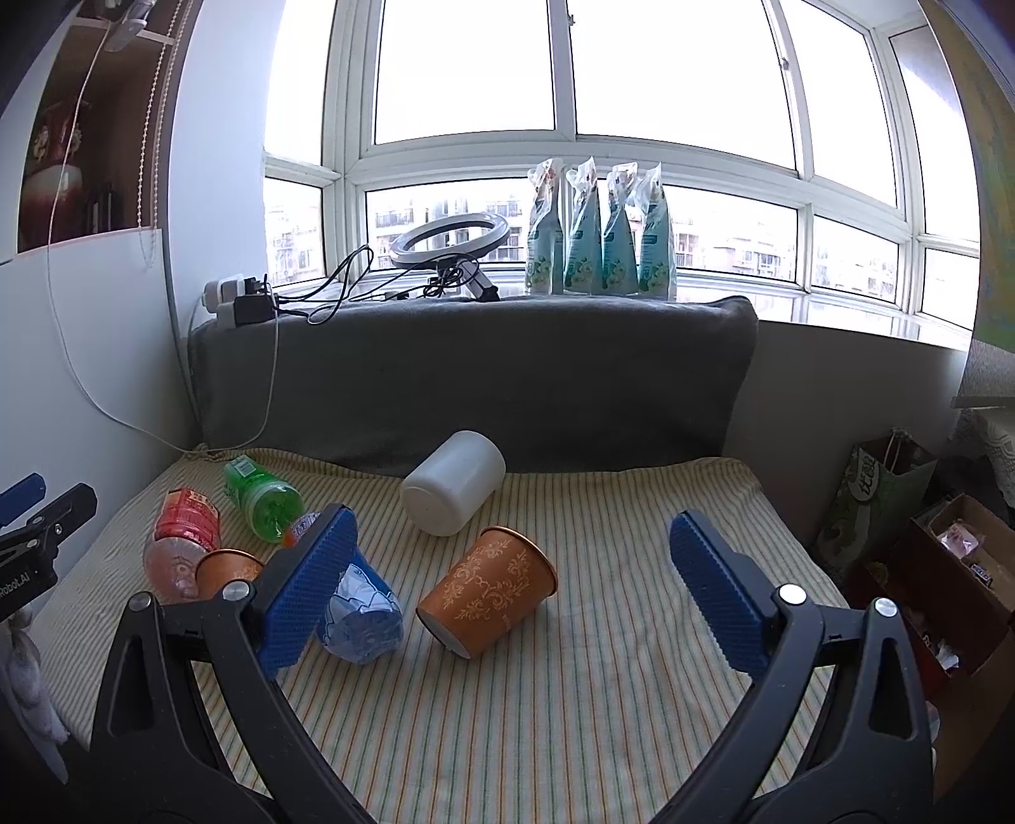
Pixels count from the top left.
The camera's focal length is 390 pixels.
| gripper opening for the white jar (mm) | 66 |
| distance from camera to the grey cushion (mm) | 459 |
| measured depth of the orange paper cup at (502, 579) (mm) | 236 |
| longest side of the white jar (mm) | 111 |
